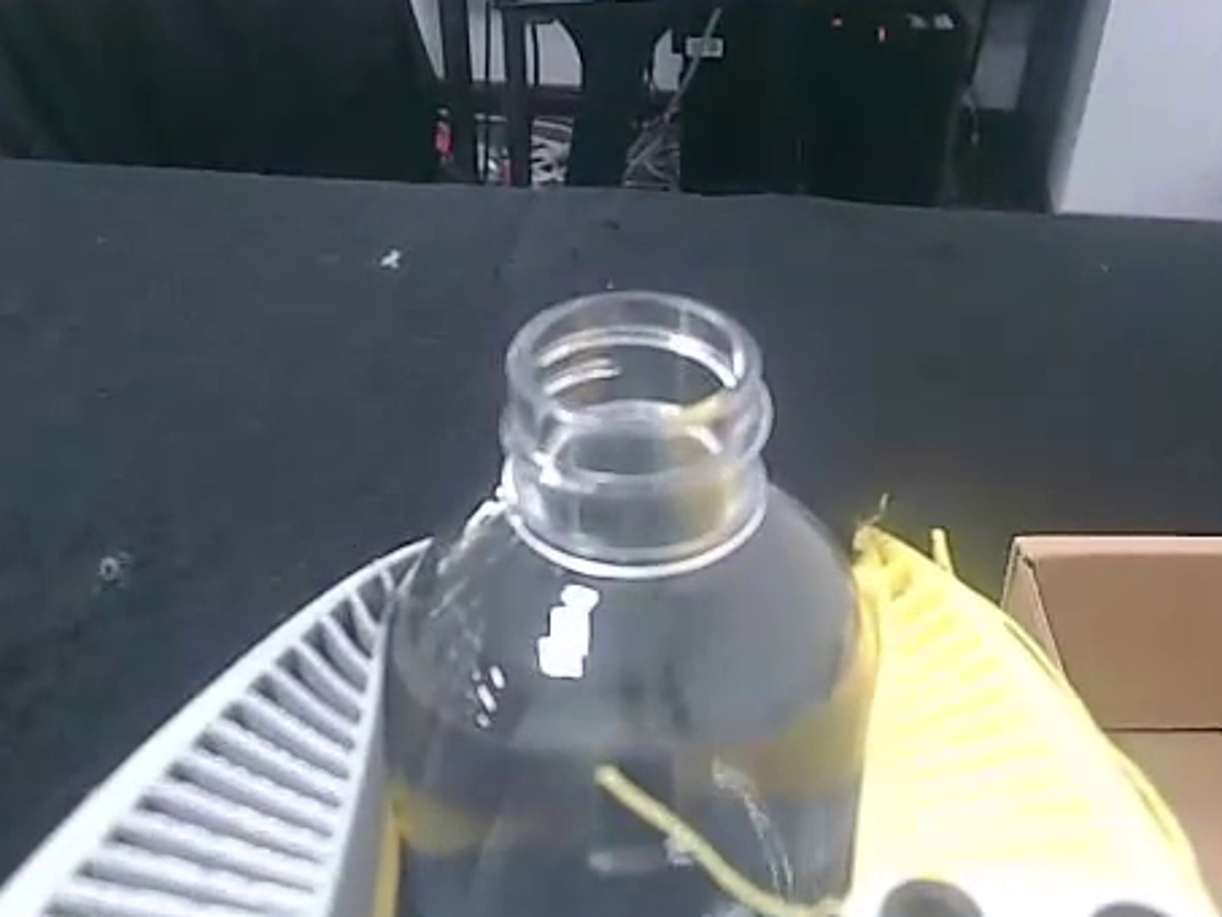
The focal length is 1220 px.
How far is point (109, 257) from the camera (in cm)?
41.7
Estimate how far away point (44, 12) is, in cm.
69.2
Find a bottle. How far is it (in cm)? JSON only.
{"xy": [632, 683], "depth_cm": 9.4}
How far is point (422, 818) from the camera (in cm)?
9.9
